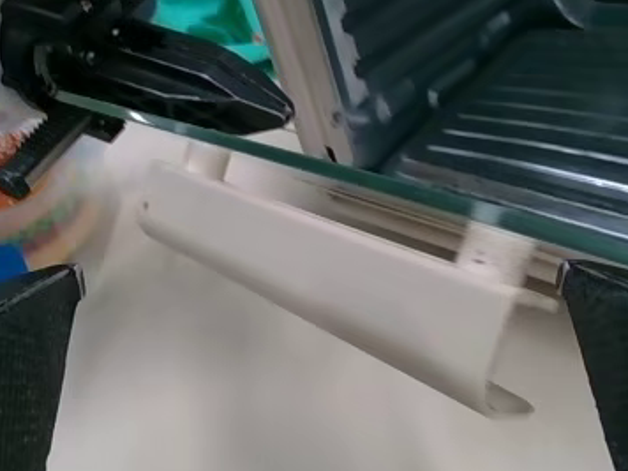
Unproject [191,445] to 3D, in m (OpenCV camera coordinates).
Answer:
(-0.048, 0.081, 0.266)

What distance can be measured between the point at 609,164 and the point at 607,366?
223 millimetres

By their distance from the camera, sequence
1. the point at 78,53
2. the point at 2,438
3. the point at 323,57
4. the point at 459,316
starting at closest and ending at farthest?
the point at 2,438 → the point at 459,316 → the point at 78,53 → the point at 323,57

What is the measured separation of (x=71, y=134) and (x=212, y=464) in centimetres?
13.0

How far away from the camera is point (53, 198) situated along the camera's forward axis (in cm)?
36.6

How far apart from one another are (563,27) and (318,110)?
0.584 ft

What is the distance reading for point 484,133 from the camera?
33.4 centimetres

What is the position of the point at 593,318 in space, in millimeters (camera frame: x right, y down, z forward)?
(37, 11, 94)

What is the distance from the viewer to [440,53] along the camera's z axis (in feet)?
1.15

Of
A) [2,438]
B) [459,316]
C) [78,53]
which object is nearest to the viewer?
[2,438]

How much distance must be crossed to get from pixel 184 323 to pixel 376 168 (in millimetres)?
120

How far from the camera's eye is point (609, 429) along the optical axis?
8.8cm

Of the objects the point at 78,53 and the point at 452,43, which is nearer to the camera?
the point at 78,53

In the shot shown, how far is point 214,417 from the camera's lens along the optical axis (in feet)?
0.90

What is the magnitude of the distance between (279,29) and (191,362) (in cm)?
14.8

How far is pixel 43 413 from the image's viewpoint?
0.09 metres

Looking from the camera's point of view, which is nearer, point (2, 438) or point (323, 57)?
point (2, 438)

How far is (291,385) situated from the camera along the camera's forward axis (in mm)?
276

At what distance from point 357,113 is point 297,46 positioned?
0.05m

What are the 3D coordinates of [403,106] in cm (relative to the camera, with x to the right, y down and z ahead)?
(4.3, -6.3, 34.1)

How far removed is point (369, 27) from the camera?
12.39 inches

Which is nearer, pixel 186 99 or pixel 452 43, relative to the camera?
pixel 186 99

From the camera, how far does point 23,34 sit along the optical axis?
233 millimetres
